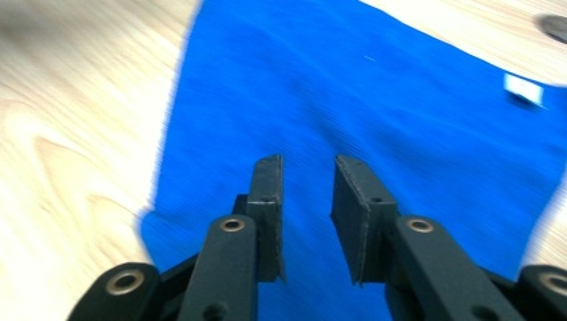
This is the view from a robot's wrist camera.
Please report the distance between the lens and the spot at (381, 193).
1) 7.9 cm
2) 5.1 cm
1

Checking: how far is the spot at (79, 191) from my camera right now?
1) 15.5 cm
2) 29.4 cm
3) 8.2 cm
1

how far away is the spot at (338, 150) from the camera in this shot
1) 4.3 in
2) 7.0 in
2

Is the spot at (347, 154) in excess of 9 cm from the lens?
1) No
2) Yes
2

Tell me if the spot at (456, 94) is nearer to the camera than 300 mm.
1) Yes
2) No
1

